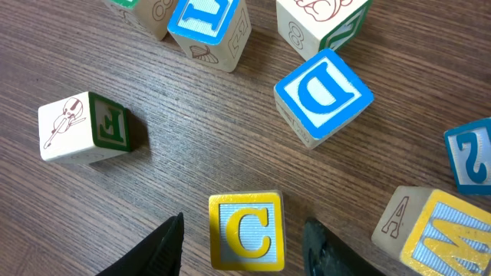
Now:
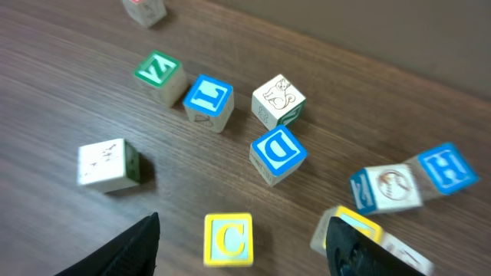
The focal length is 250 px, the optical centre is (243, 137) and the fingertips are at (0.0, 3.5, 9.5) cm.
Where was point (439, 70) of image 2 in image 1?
out of view
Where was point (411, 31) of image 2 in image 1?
out of view
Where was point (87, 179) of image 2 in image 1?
[51, 153]
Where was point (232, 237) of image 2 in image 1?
[252, 229]
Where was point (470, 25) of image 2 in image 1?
out of view
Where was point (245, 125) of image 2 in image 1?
[270, 56]
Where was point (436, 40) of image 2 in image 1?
out of view
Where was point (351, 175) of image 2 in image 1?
[451, 129]
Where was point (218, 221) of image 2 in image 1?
[228, 206]
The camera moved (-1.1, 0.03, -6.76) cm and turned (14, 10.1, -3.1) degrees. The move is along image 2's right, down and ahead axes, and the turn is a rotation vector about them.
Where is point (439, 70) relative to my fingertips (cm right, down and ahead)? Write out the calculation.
Same point in image 1: out of view, so can't triangulate
Depth ≈ 23.0 cm
Right of the camera ≈ 18.3 cm
Down from the camera ≈ -6.2 cm
Offset = (right, down, depth) − fingertips = (18.3, -6.2, 23.0) − (0.0, 3.5, 9.5) = (18.3, -9.7, 13.5) cm
Would the fingertips close on that exact spot? no
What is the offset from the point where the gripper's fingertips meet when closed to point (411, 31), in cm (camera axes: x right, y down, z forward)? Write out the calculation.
Same point in image 1: out of view, so can't triangulate
Depth ≈ 21.1 cm
Right of the camera ≈ 14.4 cm
Down from the camera ≈ -9.0 cm
Offset = (right, down, depth) − fingertips = (14.4, -9.0, 21.1) − (0.0, 3.5, 9.5) = (14.4, -12.5, 11.6) cm
Would the fingertips close on that exact spot? no
